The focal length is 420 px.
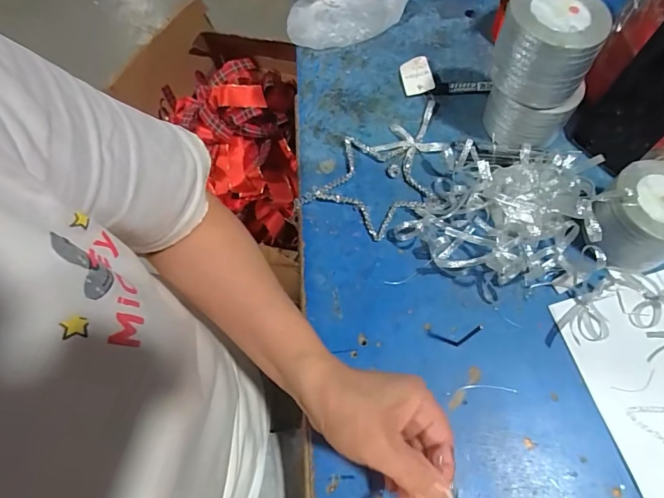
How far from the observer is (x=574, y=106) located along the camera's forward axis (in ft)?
1.342

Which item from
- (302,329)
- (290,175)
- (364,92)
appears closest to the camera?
(302,329)

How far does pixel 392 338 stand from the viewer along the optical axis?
0.407m

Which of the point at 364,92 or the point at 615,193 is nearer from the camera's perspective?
the point at 615,193

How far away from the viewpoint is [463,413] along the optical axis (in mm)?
374

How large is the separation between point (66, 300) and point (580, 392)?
15.91 inches

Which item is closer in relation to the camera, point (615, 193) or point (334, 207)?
point (615, 193)

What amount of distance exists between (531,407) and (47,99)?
16.51 inches

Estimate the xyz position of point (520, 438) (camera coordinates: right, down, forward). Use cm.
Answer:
(16.9, 16.8, 36.2)

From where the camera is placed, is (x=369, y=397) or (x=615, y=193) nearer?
(x=369, y=397)

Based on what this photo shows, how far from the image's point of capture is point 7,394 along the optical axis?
192mm

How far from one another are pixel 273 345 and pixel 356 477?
13.8cm

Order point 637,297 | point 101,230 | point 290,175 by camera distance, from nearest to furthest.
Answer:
point 101,230 → point 637,297 → point 290,175

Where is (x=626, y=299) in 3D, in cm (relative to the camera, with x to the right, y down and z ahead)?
(30.0, 5.1, 39.6)

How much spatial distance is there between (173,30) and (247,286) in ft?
2.791

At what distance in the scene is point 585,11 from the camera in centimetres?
35.3

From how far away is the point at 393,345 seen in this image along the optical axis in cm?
40.4

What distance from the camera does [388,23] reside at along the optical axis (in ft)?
1.876

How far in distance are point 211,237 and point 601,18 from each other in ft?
1.311

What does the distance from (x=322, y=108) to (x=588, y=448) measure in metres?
0.464

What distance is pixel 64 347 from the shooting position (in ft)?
0.702

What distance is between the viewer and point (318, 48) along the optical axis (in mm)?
566

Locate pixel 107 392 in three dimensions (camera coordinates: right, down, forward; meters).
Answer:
(-0.108, 0.070, 0.225)
